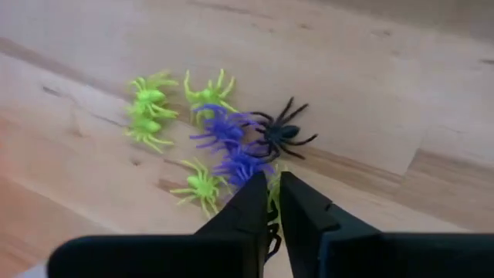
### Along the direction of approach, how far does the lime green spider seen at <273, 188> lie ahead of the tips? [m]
0.008

